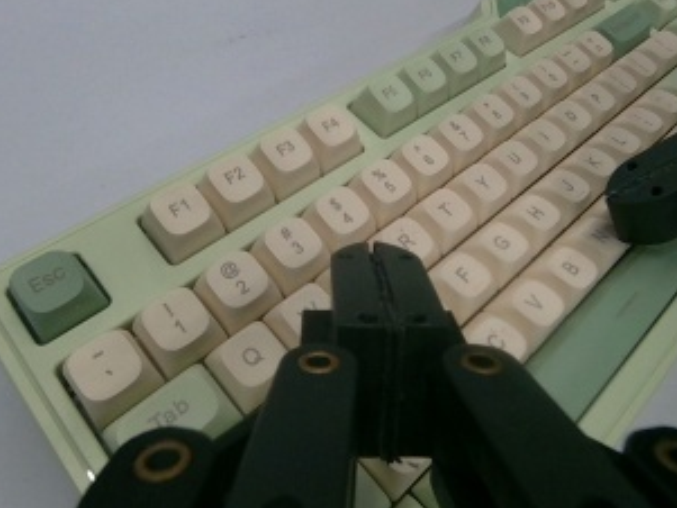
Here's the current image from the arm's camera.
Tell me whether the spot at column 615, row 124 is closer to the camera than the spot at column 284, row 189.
No
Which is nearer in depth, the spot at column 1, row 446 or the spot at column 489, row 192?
spot at column 1, row 446
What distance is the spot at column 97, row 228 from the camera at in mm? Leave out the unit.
137
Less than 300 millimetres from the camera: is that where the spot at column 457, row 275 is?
Yes
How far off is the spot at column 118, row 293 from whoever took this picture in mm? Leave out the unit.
128
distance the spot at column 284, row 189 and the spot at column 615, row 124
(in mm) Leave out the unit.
136
